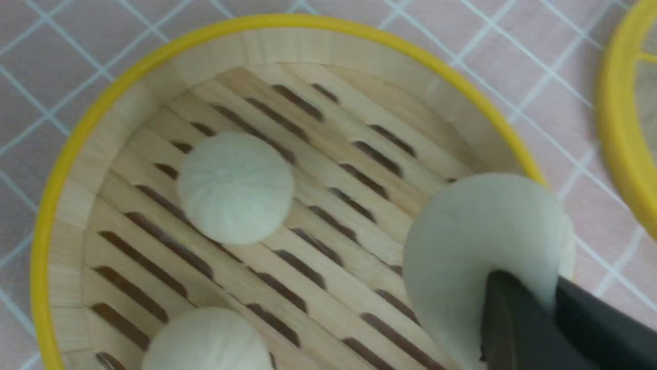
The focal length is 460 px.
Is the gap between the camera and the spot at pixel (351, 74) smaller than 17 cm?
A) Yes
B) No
B) No
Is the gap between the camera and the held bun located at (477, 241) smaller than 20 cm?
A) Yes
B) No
A) Yes
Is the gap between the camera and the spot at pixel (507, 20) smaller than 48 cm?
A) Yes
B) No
A) Yes
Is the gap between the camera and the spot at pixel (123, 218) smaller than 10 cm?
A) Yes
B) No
B) No
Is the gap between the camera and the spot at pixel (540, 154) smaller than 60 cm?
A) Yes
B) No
A) Yes
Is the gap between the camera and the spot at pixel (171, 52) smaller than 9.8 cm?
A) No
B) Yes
A) No
